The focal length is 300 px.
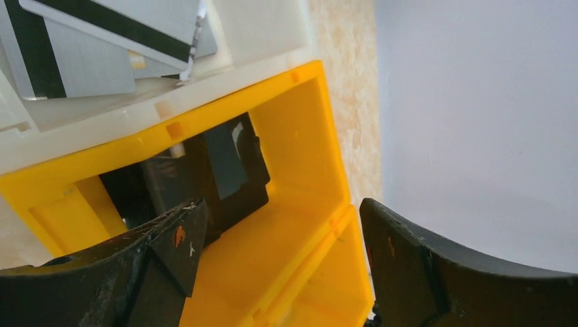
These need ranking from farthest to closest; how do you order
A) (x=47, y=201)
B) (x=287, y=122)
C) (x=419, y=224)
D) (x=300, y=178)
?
(x=419, y=224)
(x=300, y=178)
(x=287, y=122)
(x=47, y=201)

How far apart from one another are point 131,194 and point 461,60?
447mm

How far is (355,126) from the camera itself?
16.29 inches

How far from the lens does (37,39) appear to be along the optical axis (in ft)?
0.47

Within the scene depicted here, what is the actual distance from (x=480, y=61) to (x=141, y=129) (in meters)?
0.45

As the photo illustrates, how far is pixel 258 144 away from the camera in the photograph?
0.26 metres

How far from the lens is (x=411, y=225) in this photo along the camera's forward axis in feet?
0.35

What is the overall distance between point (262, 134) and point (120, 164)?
15.2cm

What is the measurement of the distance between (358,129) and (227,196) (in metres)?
0.25

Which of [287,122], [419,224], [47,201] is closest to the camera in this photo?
[47,201]

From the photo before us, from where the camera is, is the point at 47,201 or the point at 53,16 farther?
the point at 53,16

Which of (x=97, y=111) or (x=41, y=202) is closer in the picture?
(x=41, y=202)

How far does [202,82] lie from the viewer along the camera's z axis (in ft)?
0.44

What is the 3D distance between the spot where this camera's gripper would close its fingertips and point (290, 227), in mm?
81

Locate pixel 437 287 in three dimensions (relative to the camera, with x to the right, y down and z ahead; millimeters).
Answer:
(38, 31, 74)

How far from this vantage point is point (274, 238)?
21.7cm

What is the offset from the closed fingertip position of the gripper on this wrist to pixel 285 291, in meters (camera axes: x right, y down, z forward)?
(0.002, 0.058, 0.035)

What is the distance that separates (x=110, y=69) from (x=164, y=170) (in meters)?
0.07

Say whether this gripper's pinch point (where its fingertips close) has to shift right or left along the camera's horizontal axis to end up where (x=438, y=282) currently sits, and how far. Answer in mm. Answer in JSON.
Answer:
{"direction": "right", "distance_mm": 41}

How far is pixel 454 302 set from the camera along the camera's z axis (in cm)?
6.7

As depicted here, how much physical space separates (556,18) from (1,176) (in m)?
0.52

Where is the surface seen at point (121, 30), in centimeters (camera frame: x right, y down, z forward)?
(-9.7, -7.8, 16.9)

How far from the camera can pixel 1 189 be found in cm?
11.7

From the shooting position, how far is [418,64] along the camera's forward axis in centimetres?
45.0

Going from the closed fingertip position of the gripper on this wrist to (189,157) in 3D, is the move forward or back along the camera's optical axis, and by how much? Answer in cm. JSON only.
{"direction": "forward", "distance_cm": 5.9}

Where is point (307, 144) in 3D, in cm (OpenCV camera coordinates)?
(1.5, -1.6, 23.3)

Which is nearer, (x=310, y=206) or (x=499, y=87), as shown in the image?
(x=310, y=206)
